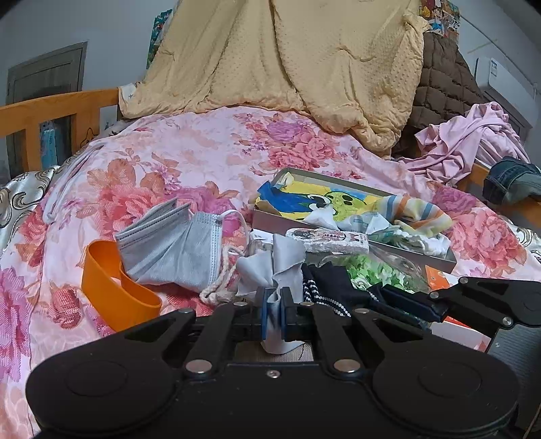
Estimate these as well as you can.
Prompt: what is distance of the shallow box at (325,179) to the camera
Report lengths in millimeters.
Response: 585 mm

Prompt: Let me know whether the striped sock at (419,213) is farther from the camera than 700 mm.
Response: no

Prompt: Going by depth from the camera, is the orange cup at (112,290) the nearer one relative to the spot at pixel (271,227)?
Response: yes

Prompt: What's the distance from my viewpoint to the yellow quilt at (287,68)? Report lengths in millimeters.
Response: 877 mm

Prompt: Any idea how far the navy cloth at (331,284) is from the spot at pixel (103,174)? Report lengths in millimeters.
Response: 317 mm

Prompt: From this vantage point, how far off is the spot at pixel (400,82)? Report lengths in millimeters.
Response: 753 mm

